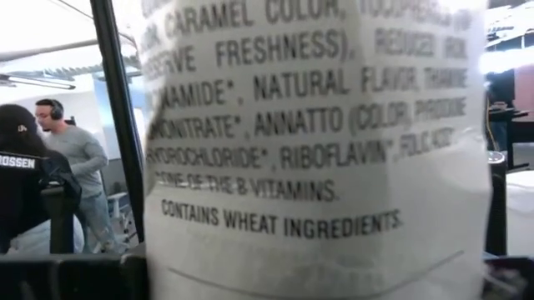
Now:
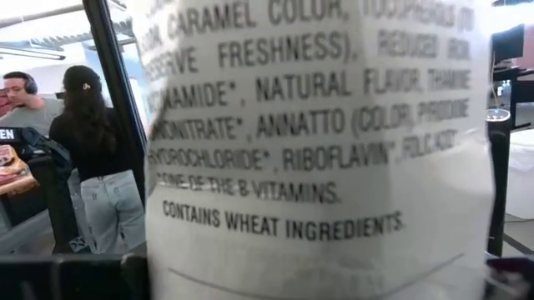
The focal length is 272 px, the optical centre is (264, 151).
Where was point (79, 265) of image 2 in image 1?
on the gripper
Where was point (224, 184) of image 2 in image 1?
moved
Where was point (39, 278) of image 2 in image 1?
on the gripper
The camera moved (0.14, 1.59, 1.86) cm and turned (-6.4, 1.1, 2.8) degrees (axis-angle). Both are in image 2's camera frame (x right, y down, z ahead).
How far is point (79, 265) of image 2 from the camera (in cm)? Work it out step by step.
Same point in image 1: it moves with the camera, so can't triangulate
Estimated depth ≈ 3.6 cm
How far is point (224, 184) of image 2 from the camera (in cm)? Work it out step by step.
Same point in image 1: it moved, so can't triangulate
Estimated depth ≈ 5.4 cm
